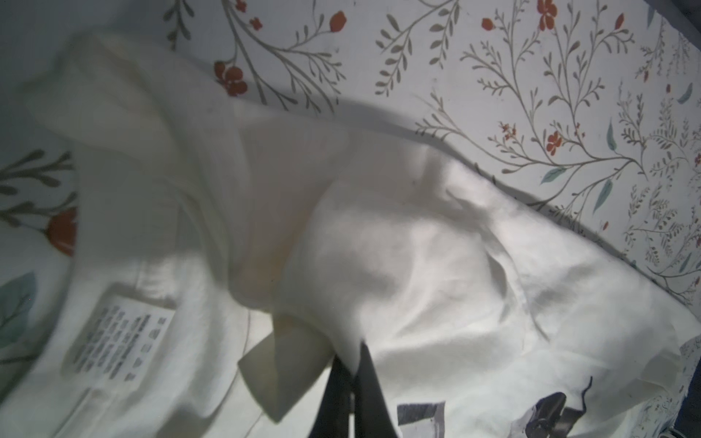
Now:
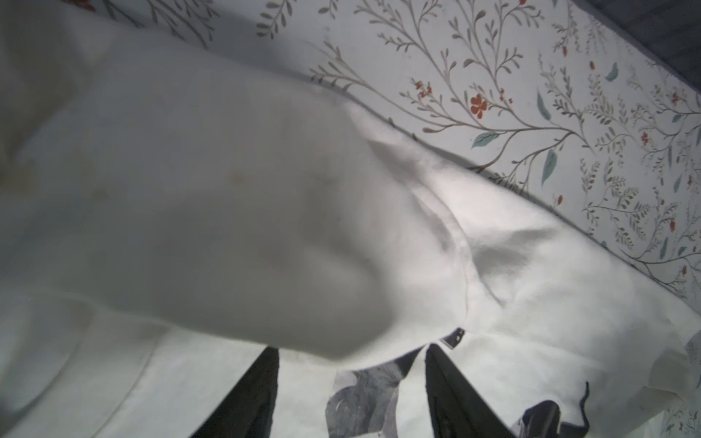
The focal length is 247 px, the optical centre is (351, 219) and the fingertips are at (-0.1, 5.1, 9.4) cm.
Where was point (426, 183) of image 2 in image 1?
[500, 230]
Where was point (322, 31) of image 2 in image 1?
[430, 83]
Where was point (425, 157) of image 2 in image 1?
[505, 205]
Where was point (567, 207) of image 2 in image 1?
[610, 232]
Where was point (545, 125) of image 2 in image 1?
[609, 156]
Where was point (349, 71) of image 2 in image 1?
[448, 121]
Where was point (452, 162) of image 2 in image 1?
[526, 207]
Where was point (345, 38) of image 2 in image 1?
[449, 87]
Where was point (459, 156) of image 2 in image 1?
[527, 193]
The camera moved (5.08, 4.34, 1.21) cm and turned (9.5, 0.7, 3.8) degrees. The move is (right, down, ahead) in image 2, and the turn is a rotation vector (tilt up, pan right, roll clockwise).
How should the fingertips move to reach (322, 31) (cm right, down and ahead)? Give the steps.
Match in image 1: (430, 83)
Lens distortion: small
Corrected for the turn = (430, 83) rotated by (-9.5, -0.7, -3.8) degrees = (414, 128)
Parallax in y = 128 - 31 = 97 px
Pixels from centre = 128 - 219 = -91 px
Depth = (focal length * move down - pixels from centre * move ahead) / parallax = (247 * 4.34 - (-91) * 1.21) / 97 = (1071.98 - (-110.11)) / 97 = 1182.09 / 97 = 12.2 cm
Right of the camera ≈ -1.4 cm
Down from the camera ≈ -8.7 cm
From the fingertips = (right, down, depth) - fingertips = (-1.4, -8.7, 12.2) - (-0.1, 5.1, 9.4) = (-1.3, -13.8, 2.8) cm
Would closing now pinch that exact spot? no
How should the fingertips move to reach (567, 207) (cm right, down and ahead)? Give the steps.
Match in image 1: (610, 232)
Lens distortion: small
Corrected for the turn = (610, 232) rotated by (-9.5, -0.7, -3.8) degrees = (610, 256)
Parallax in y = 256 - 207 = 49 px
Pixels from centre = 256 - 219 = 37 px
Depth = (focal length * move down - pixels from centre * move ahead) / parallax = (247 * 4.34 - 37 * 1.21) / 49 = (1071.98 - 44.77) / 49 = 1027.21 / 49 = 21.0 cm
Right of the camera ≈ 18.5 cm
Down from the camera ≈ -0.9 cm
From the fingertips = (right, down, depth) - fingertips = (18.5, -0.9, 21.0) - (-0.1, 5.1, 9.4) = (18.6, -6.0, 11.6) cm
Would closing now pinch that exact spot? no
